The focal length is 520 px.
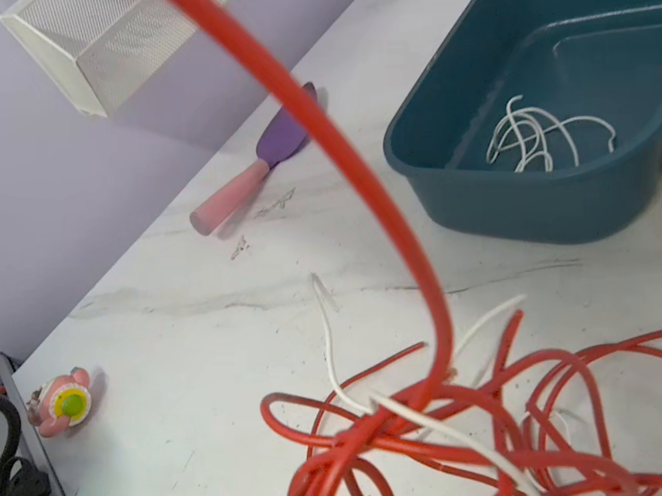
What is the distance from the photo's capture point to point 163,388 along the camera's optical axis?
407 mm

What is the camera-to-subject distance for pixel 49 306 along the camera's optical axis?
0.60 meters

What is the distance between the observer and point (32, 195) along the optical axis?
56.6 cm

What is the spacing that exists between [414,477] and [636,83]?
11.52 inches

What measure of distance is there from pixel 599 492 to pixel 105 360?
0.41m

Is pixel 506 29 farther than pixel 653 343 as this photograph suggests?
Yes

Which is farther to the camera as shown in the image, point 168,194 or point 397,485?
point 168,194

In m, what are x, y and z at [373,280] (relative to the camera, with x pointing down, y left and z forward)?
(0.023, -0.029, 0.379)

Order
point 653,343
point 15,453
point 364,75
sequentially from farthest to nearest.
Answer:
point 364,75 > point 15,453 > point 653,343

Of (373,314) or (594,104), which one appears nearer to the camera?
(373,314)

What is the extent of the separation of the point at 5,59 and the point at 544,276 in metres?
0.54

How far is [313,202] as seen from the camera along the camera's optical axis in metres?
0.48

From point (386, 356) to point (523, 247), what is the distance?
0.11m

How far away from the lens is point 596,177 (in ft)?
0.88

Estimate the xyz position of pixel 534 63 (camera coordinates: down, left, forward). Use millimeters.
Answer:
(-138, -163, 446)

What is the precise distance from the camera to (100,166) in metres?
0.61

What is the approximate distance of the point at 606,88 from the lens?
0.39 m

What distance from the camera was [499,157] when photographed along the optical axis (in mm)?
393

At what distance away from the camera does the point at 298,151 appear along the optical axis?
54.7 centimetres

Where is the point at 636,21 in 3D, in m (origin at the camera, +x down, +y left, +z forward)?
(-0.156, -0.226, 0.417)

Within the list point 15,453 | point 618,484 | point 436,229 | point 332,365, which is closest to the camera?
point 618,484

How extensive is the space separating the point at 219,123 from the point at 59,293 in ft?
0.93

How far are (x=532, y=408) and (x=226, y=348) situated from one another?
0.23 metres
